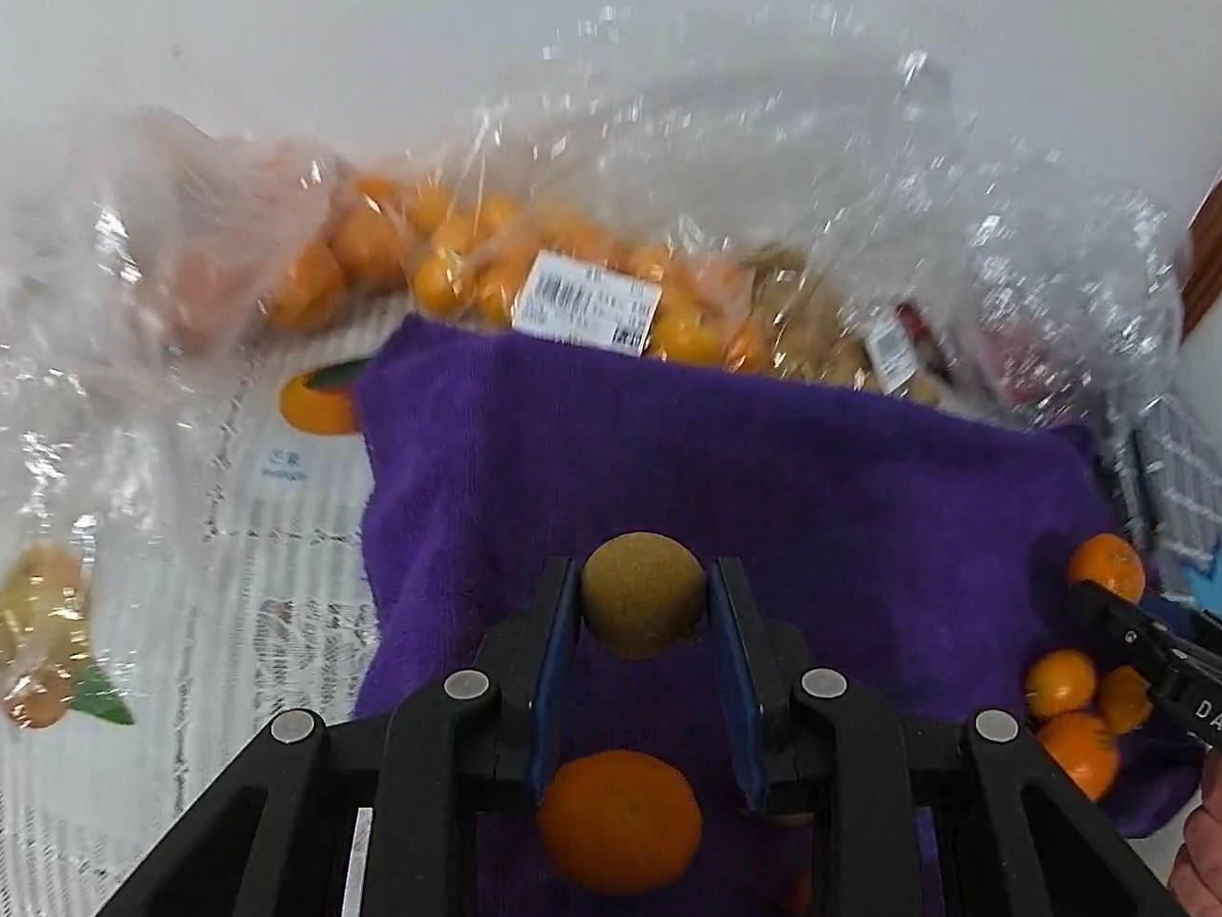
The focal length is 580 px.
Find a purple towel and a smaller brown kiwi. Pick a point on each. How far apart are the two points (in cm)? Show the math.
Purple towel: at (747, 470), depth ≈ 22.8 cm
Smaller brown kiwi: at (642, 592), depth ≈ 11.1 cm
Offset across the image ≈ 4.4 cm
Depth offset = 22.8 - 11.1 = 11.7 cm
Total distance = sqrt(offset across the image^2 + depth offset^2) = sqrt(4.4^2 + 11.7^2) = 12.5 cm
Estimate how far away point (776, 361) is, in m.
0.272
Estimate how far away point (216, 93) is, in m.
0.209
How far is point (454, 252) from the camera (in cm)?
23.8
